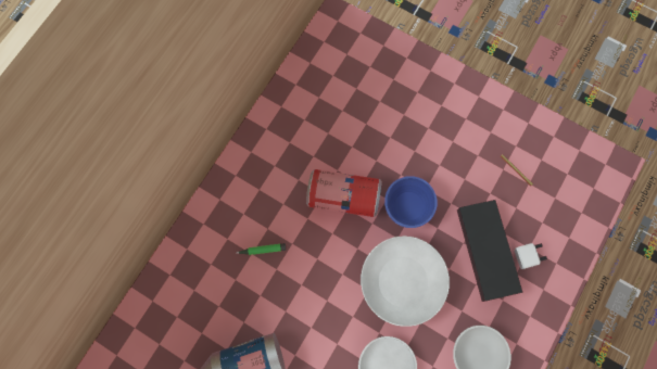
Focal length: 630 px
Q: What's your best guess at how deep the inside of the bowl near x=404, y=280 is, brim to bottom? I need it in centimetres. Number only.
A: 3.4
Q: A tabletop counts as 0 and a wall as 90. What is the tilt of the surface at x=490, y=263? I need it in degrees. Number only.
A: 0
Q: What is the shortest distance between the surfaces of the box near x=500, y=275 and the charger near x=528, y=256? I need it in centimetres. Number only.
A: 1.3
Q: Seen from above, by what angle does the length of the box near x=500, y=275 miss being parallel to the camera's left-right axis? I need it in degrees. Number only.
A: 78
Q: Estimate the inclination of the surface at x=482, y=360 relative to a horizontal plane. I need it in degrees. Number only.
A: 0
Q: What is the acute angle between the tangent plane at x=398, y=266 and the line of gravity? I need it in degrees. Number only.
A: 90
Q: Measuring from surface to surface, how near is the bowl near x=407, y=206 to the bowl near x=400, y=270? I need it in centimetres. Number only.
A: 1.4
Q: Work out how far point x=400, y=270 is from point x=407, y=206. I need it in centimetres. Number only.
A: 11.1
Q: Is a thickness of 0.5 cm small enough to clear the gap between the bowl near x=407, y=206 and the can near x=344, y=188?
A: Yes.
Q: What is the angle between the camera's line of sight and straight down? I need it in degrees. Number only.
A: 13
